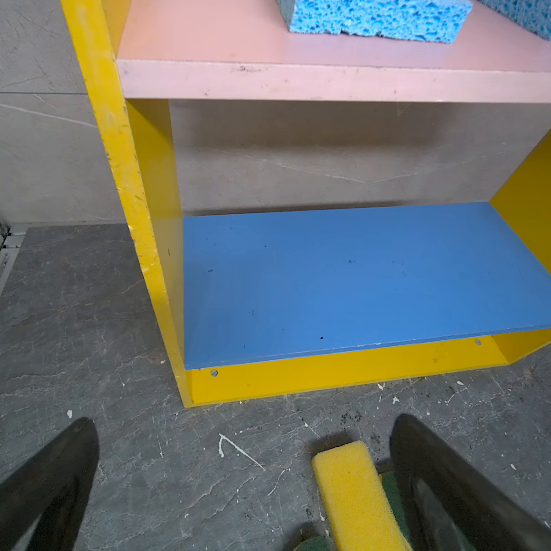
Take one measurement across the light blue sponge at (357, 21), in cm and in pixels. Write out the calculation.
Actual span: about 7.6 cm
Opposite edges: (285, 21), (464, 21)
Span in pixels = 464 - 285 = 179 px
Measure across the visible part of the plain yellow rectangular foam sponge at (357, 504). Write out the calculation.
Actual span: about 7.1 cm
Opposite edges: (329, 517), (384, 493)
Span in pixels = sqrt((384 - 329)^2 + (517 - 493)^2) = 60 px
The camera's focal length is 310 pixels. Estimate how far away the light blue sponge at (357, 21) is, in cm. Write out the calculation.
Distance = focal length * actual span / span in pixels = 310 * 7.6 / 179 = 13.2 cm
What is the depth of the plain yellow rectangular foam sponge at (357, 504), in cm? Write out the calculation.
Distance = focal length * actual span / span in pixels = 310 * 7.1 / 60 = 36.7 cm
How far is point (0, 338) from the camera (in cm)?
46.5
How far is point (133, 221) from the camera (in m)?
0.16
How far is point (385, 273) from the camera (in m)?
0.40
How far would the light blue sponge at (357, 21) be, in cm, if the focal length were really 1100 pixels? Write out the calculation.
Distance = focal length * actual span / span in pixels = 1100 * 7.6 / 179 = 46.7 cm
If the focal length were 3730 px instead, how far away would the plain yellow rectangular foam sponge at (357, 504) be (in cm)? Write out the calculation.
Distance = focal length * actual span / span in pixels = 3730 * 7.1 / 60 = 441.4 cm
